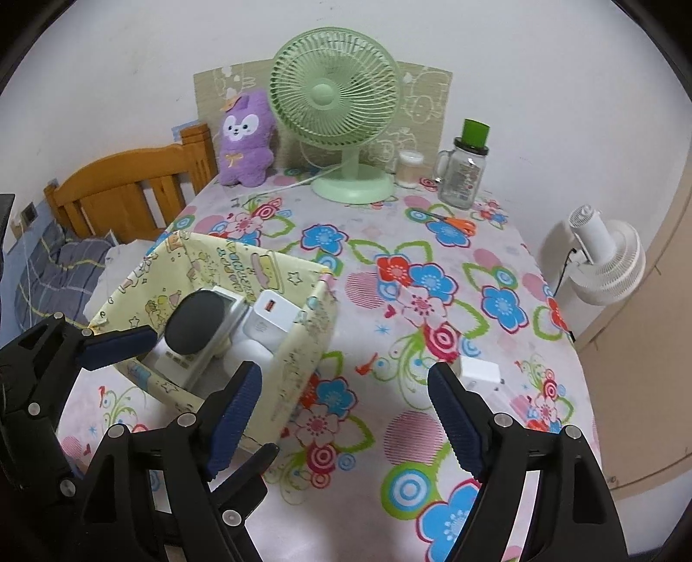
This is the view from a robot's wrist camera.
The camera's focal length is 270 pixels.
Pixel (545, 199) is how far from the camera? 565 mm
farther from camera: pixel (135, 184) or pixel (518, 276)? pixel (135, 184)
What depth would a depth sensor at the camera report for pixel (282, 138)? 538 mm
